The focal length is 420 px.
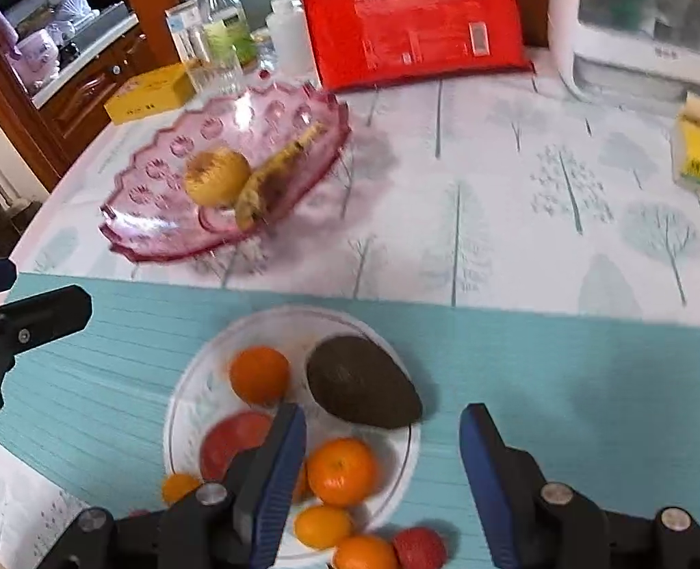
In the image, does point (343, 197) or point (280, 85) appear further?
point (280, 85)

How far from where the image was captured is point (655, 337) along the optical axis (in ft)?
0.88

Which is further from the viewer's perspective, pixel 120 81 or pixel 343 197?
pixel 120 81

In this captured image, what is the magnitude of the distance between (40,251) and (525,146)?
67.8 centimetres

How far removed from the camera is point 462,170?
0.41 m

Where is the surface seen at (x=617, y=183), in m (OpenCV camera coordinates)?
(0.276, -0.110, 0.363)

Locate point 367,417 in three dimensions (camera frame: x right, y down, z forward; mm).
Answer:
(11, 83, 253)

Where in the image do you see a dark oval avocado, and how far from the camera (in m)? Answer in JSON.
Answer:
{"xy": [364, 392], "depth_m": 0.254}

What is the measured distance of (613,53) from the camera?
14.40 inches

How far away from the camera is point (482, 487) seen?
0.09 m

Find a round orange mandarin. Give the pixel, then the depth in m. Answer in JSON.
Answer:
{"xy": [261, 374], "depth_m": 0.283}

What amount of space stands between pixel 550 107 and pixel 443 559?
50.3cm

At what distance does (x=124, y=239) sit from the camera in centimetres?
36.8

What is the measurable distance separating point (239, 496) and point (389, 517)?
201 mm

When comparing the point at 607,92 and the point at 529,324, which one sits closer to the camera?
the point at 529,324

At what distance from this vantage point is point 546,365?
0.28 meters

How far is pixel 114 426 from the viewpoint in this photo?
319mm

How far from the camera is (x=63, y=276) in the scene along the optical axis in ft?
1.49

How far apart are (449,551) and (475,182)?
329mm
